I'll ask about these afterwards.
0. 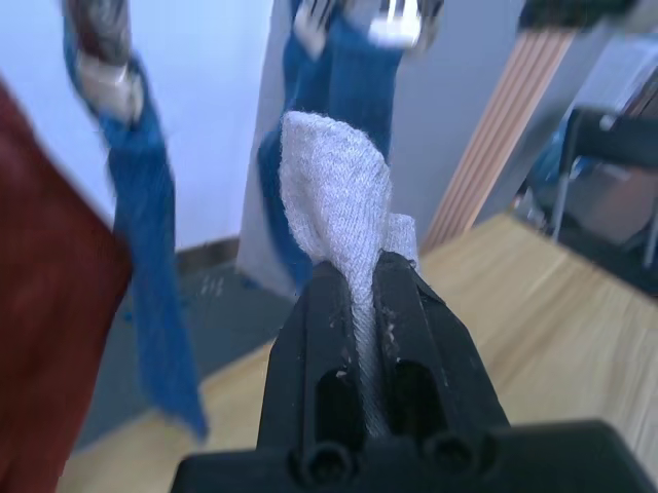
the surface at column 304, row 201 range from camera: 10 centimeters.
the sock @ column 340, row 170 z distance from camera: 9 centimeters.
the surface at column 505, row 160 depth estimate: 43 centimeters.
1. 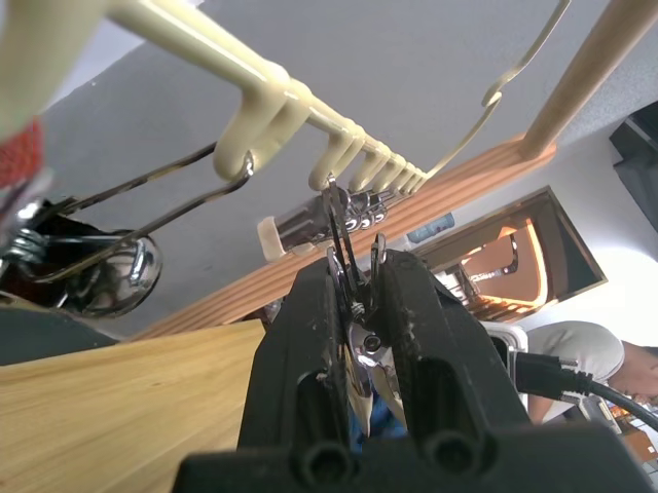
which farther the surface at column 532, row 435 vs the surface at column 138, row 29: The surface at column 138, row 29.
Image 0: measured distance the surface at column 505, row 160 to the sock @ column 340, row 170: 39 centimeters.
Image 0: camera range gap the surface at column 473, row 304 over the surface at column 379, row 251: 29 centimeters.
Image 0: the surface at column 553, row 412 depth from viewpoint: 31 centimeters.
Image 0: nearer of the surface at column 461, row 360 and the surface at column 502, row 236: The surface at column 461, row 360.
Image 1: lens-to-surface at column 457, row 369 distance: 6 centimeters.
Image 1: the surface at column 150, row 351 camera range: 37 centimeters.
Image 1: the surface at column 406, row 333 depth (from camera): 7 centimeters.
